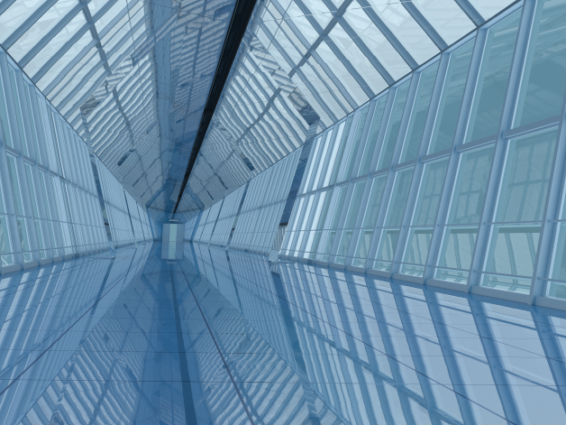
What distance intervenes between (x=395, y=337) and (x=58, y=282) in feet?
20.9

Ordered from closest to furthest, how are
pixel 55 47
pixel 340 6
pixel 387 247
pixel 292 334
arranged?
pixel 292 334 → pixel 340 6 → pixel 55 47 → pixel 387 247

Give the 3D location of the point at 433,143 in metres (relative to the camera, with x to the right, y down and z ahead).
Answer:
(6.25, -2.86, 32.72)

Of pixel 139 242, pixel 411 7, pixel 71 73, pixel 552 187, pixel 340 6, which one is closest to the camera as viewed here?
pixel 552 187

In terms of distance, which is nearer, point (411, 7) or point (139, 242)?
point (411, 7)

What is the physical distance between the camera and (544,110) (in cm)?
3506

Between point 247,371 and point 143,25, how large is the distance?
28.3ft

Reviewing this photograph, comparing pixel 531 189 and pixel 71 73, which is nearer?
pixel 71 73

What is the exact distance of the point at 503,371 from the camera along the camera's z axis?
466 centimetres

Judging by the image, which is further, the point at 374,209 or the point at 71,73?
the point at 374,209

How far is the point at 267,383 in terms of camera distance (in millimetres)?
4042

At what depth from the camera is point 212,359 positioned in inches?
186

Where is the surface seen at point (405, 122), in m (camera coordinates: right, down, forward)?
(2.82, -2.04, 17.96)

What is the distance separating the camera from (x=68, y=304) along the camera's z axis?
786 cm

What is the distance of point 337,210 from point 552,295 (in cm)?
993

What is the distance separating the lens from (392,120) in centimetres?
3566

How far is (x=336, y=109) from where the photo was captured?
22956 millimetres

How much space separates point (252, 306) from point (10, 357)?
157 inches

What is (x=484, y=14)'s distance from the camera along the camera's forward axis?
1303 cm

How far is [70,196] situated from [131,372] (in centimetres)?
1978

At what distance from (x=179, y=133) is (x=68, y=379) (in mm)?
20662

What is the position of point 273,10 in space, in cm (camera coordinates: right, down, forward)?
(-11, -269, 1026)

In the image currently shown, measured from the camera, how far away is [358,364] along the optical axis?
4.74 m
